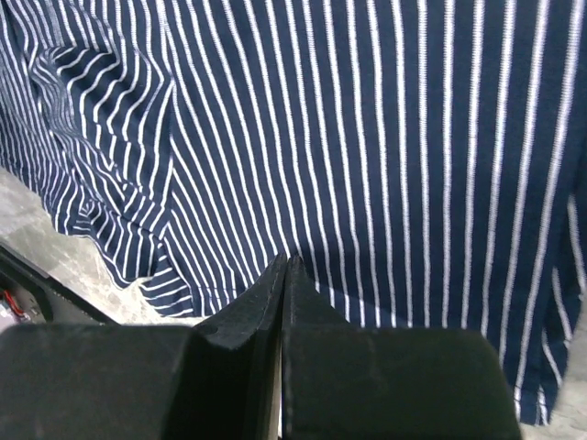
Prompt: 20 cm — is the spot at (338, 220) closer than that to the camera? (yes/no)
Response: Yes

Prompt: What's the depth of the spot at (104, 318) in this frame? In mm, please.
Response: 322 mm

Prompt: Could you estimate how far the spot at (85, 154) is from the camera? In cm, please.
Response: 18.6 cm

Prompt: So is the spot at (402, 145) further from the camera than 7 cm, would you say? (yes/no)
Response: Yes

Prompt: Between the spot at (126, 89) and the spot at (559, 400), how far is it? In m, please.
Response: 0.207 m

